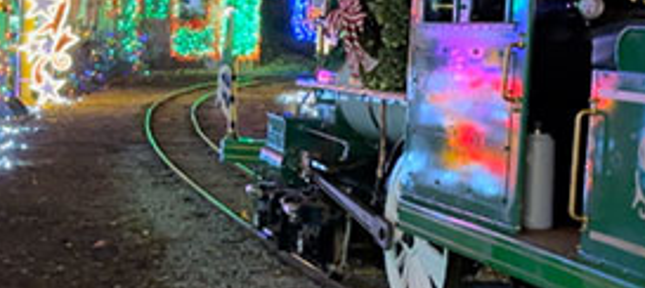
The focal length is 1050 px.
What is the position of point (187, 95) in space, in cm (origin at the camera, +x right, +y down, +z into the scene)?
(-311, -111, 2403)

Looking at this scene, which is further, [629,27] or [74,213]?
[74,213]

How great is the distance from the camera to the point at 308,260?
8514mm

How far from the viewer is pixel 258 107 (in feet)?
71.7

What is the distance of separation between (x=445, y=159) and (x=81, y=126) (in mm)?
12381

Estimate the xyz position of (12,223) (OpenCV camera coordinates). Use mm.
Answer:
(-2956, 768, 9847)

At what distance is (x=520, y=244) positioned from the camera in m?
5.40

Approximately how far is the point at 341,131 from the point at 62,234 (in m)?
2.81

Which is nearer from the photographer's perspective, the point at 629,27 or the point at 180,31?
the point at 629,27

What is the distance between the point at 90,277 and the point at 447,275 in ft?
9.80

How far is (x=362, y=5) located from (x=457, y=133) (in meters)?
2.09

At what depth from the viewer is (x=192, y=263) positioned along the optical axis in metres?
8.73

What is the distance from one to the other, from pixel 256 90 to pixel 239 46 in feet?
27.3

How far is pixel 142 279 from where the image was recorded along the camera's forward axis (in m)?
8.15

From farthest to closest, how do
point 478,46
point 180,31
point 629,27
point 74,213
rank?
point 180,31, point 74,213, point 478,46, point 629,27

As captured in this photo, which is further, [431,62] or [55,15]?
[55,15]

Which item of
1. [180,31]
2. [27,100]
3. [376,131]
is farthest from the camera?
[180,31]

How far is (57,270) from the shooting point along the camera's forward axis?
8293 millimetres

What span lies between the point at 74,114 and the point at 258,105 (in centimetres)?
440

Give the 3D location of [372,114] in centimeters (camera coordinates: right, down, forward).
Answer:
(37, -23, 809)

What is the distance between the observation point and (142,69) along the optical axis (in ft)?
99.1

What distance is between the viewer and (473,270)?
6828 millimetres

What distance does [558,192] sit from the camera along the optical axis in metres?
5.63
